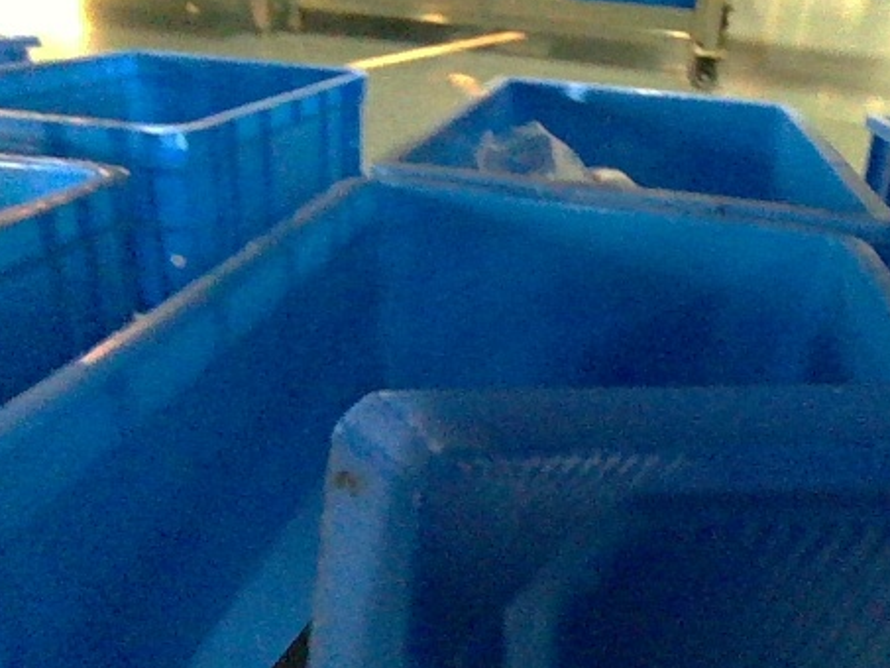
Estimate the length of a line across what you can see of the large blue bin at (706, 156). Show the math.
True size ~ 34.5 cm
Edges: (446, 123), (857, 176)
Apparent size = sqrt((857 - 446)**2 + (176 - 123)**2) = 414 px
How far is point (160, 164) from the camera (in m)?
0.591
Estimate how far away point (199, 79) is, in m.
0.954
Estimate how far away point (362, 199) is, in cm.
49.0
